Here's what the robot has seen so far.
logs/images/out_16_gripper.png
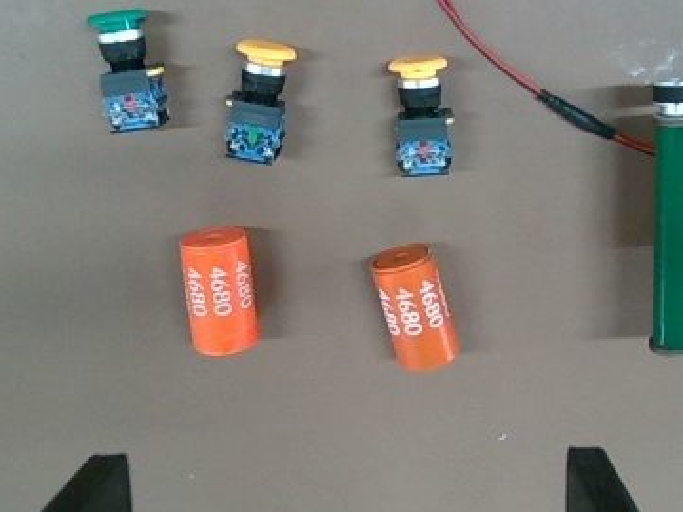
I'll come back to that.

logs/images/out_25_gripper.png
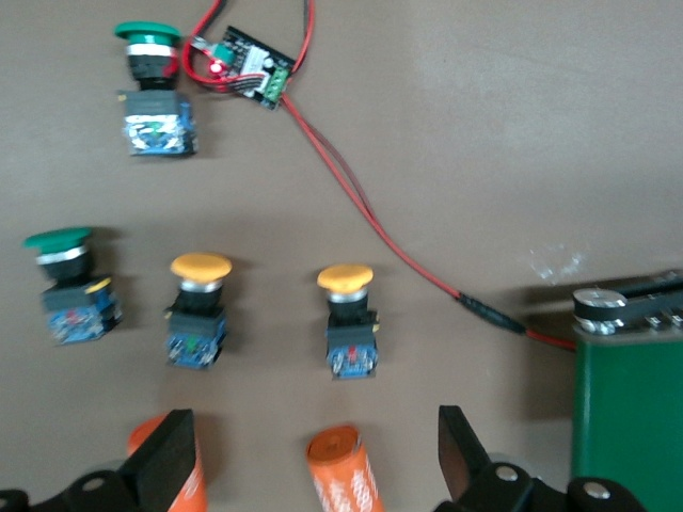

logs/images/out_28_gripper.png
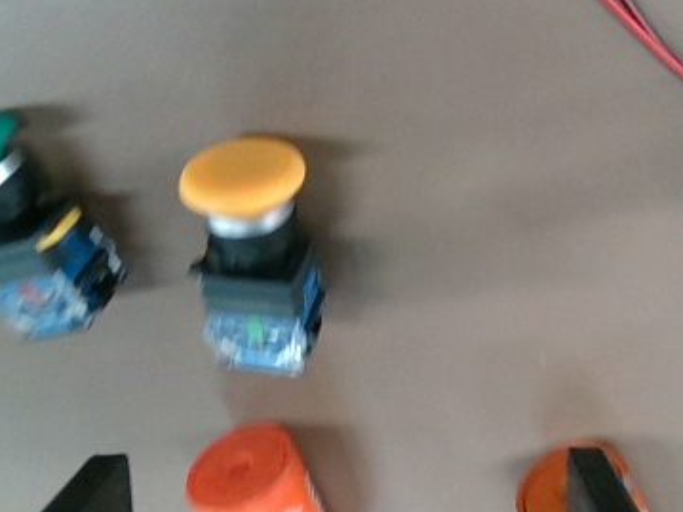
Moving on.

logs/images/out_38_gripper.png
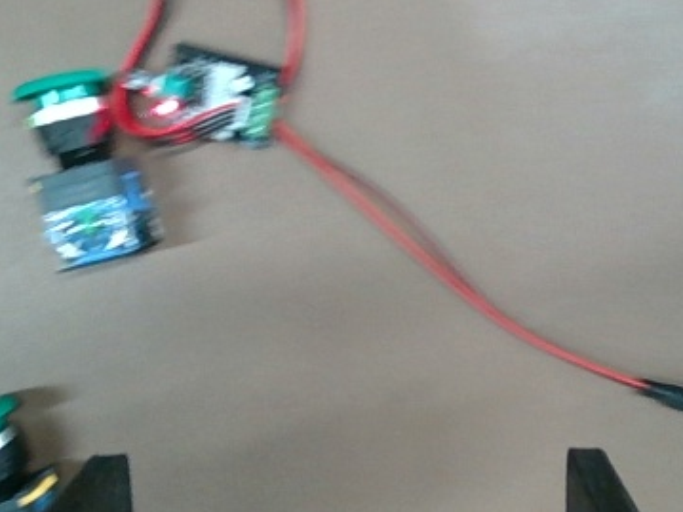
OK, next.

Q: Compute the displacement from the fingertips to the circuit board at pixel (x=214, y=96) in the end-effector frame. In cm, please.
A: left: 6.7 centimetres, up: 8.8 centimetres and forward: 14.9 centimetres
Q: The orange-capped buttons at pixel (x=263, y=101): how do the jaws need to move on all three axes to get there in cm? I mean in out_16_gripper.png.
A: left: 8.0 centimetres, up: 9.1 centimetres and forward: 33.1 centimetres
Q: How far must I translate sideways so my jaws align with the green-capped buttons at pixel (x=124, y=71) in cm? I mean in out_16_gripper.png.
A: left: 17.1 centimetres
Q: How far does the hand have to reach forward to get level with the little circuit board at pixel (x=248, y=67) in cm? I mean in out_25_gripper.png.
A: 11.8 centimetres
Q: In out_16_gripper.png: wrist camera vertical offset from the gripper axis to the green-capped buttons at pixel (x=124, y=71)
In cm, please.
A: up: 11.1 centimetres
